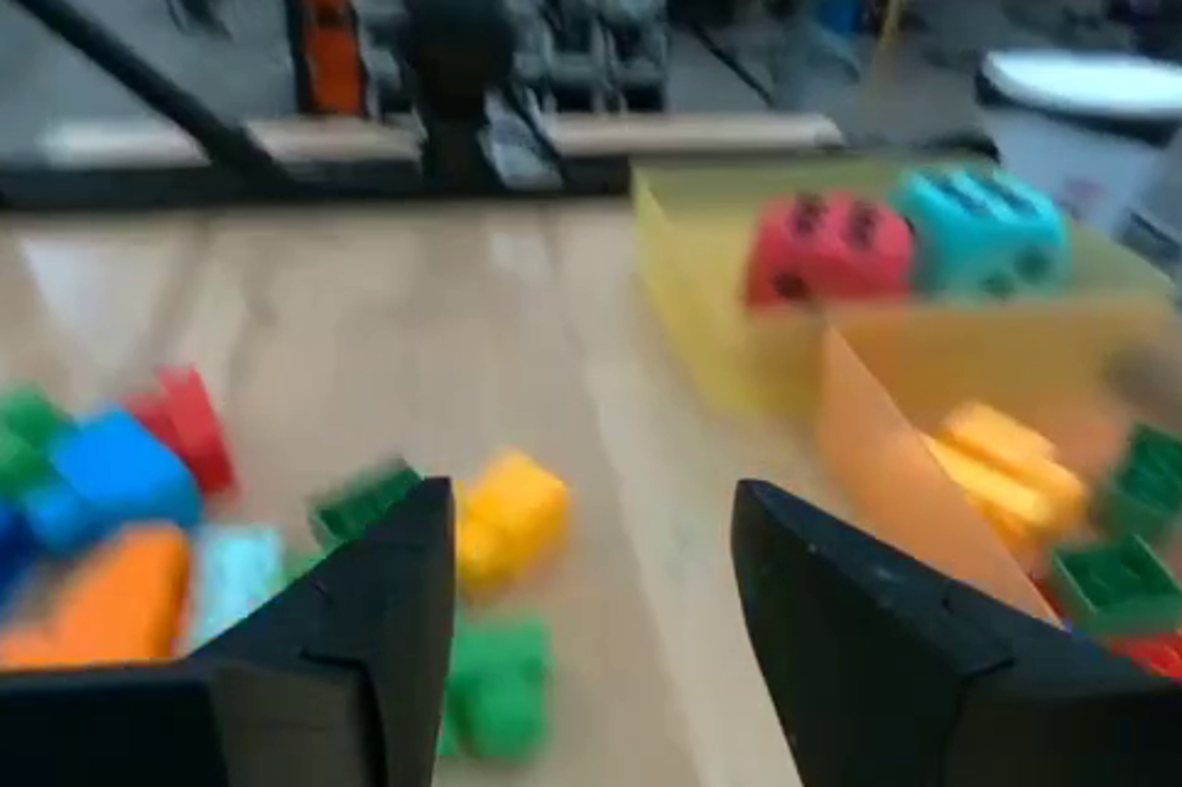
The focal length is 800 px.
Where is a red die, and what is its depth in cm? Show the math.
Pixel: (830, 246)
Edges: (752, 253), (911, 240)
Size in the image = √((911 − 752)² + (253 − 240)²) = 160 px
Actual size ≈ 8.2 cm
Distance from the camera = focal length × actual size / size in the image = 800 × 8.2 / 160 = 41.0 cm
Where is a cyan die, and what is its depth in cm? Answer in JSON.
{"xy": [989, 224], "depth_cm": 42.8}
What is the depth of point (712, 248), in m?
0.54
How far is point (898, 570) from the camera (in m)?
0.08
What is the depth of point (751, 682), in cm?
29.6
